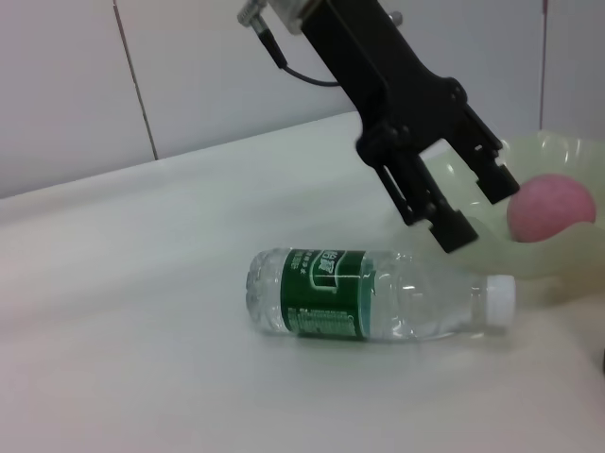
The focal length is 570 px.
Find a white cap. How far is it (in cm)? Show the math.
Location: (501, 297)
Opposite edges: (501, 276), (501, 327)
Size in pixels = 327 − 276 = 51 px
Physical size ≈ 3.3 cm
Depth = focal length × physical size ÷ size in pixels = 570 × 3.3 ÷ 51 = 36.9 cm
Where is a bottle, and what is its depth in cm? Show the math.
Location: (391, 296)
Opposite edges: (246, 291), (516, 300)
Size in pixels = √((516 − 246)² + (300 − 291)²) = 270 px
Physical size ≈ 17.7 cm
Depth = focal length × physical size ÷ size in pixels = 570 × 17.7 ÷ 270 = 37.4 cm
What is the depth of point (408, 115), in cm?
34.2
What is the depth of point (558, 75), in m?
0.560
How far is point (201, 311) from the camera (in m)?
0.466
